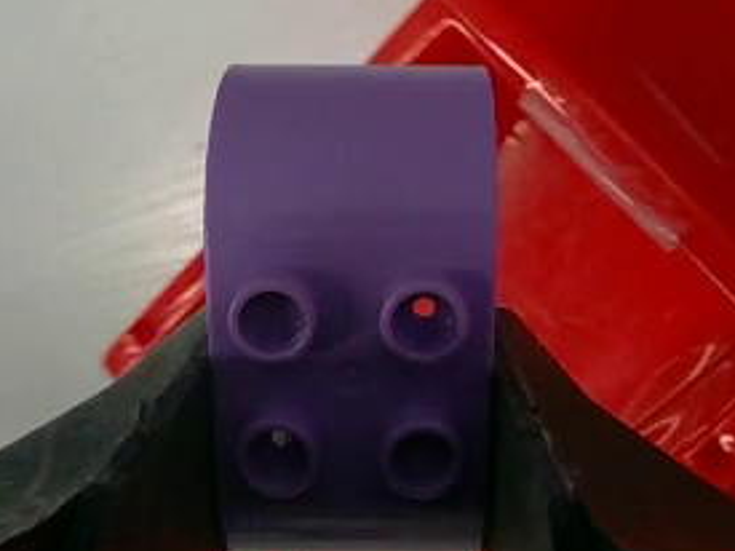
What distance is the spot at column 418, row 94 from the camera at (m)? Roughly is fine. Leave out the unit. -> 0.12
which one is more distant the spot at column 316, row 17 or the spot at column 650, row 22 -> spot at column 316, row 17
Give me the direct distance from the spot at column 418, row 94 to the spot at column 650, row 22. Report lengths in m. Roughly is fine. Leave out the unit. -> 0.18
